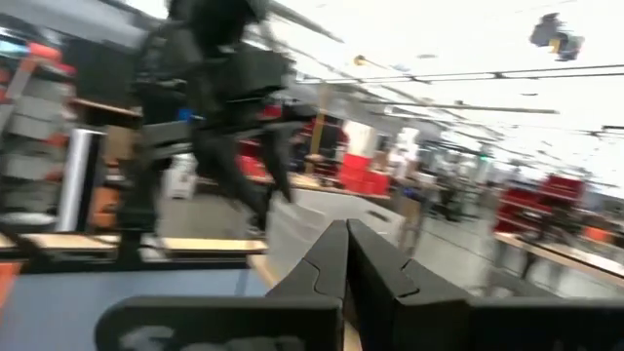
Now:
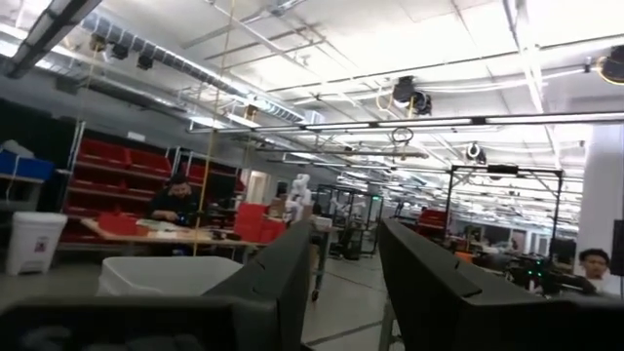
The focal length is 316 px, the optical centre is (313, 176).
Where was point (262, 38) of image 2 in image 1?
out of view
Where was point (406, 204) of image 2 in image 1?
[522, 168]
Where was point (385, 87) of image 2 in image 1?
[521, 29]
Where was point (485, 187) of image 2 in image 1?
out of view
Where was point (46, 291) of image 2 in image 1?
[189, 213]
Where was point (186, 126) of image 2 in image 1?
[294, 76]
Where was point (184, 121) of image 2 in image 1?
[292, 71]
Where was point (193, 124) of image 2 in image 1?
[300, 74]
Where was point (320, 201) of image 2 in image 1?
[423, 158]
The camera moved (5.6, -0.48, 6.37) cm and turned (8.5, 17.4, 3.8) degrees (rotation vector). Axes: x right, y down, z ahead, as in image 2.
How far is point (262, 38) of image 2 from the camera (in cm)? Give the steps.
In image 1: out of view, so can't triangulate
Depth ≈ 335.1 cm
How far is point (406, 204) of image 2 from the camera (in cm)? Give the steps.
In image 1: (522, 168)
Lens distortion: small
Corrected for the turn = (522, 168) rotated by (-8.5, -17.4, -3.8) degrees = (405, 204)
Parallax in x = 405 − 406 = -1 px, too small to triangulate
Depth ≈ 495.9 cm
